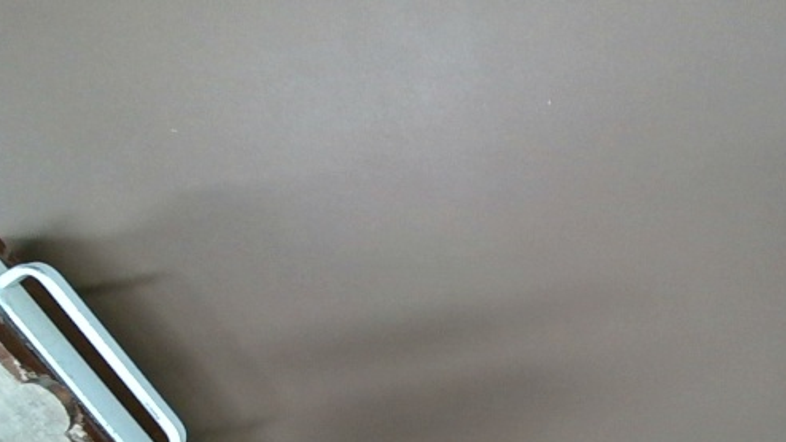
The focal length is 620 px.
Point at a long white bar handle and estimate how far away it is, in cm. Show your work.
Location: (2, 283)
Edges: (64, 382), (113, 340)
Span in the image = √((113 - 64)² + (382 - 340)²) = 65 px
Actual span ≈ 4.1 cm
Depth = focal length × actual span / span in the image = 620 × 4.1 / 65 = 39.1 cm
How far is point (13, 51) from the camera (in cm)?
52.8
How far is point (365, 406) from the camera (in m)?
0.604
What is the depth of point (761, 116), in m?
0.548
